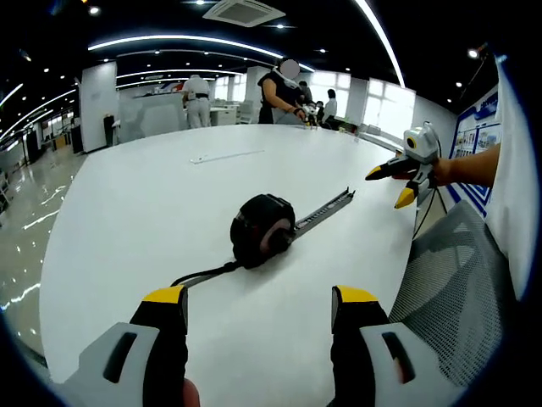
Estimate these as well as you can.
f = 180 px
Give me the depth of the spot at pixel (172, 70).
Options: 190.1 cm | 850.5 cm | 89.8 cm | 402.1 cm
402.1 cm
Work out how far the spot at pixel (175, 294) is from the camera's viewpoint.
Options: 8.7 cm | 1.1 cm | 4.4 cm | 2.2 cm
8.7 cm
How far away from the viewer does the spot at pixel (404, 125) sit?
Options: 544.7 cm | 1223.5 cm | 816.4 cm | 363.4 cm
363.4 cm
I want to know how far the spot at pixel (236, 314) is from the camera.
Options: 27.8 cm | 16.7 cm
16.7 cm
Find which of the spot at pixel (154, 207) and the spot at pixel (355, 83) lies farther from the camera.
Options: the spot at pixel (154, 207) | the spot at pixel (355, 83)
the spot at pixel (355, 83)
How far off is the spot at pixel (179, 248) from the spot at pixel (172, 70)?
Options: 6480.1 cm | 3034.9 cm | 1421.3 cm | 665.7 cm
665.7 cm
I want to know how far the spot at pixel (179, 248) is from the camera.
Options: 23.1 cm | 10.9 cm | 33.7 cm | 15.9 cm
23.1 cm
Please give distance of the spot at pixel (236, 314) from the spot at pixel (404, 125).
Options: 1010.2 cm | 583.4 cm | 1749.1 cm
583.4 cm
